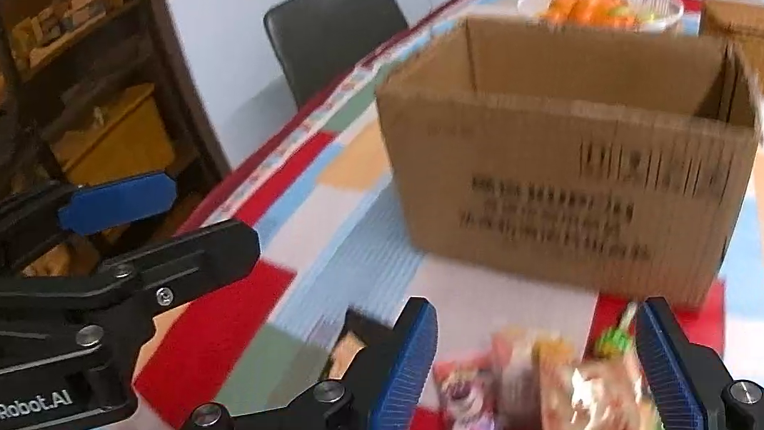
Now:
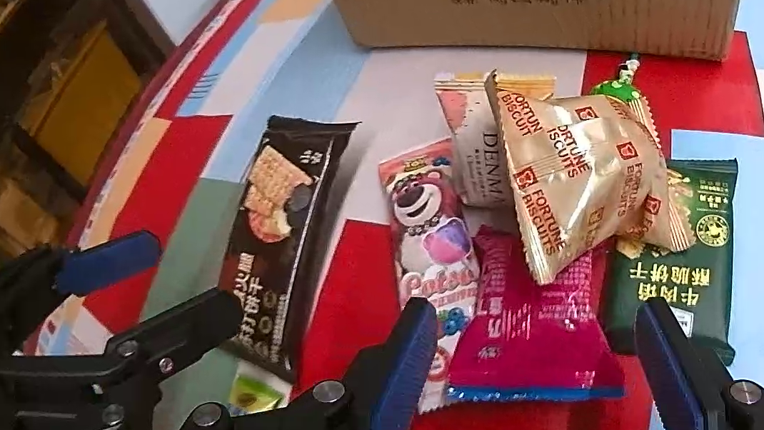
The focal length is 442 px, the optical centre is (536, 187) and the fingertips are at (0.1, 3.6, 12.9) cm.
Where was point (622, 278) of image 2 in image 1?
out of view
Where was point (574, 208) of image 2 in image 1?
out of view
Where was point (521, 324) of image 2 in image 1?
out of view
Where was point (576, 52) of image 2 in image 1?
[590, 291]
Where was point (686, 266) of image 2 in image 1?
out of view
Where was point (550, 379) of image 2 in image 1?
out of view
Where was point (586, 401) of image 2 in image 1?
out of view
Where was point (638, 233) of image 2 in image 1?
out of view
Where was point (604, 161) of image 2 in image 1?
[600, 412]
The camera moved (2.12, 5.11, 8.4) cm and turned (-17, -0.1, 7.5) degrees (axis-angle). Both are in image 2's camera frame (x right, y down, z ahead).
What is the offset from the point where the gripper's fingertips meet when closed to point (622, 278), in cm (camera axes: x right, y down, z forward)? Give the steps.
Match in image 1: out of view, so can't triangulate
Depth ~ 15.7 cm
Right of the camera ~ 3.2 cm
Down from the camera ~ 3.3 cm
Offset = (right, down, depth) - fingertips = (3.2, 3.3, 15.7) - (0.1, 3.6, 12.9) = (3.1, -0.3, 2.8) cm
Between the fingers? no
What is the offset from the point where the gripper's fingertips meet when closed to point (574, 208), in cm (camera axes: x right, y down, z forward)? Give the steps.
Match in image 1: out of view, so can't triangulate
Depth ~ 13.1 cm
Right of the camera = (x - centre x) * depth / focal length = (574 - 536) * 13.1 / 442 = 1.1 cm
Down from the camera = (y - centre y) * depth / focal length = (208 - 187) * 13.1 / 442 = 0.6 cm
Offset = (right, down, depth) - fingertips = (1.1, 0.6, 13.1) - (0.1, 3.6, 12.9) = (1.0, -3.0, 0.2) cm
Between the fingers? no
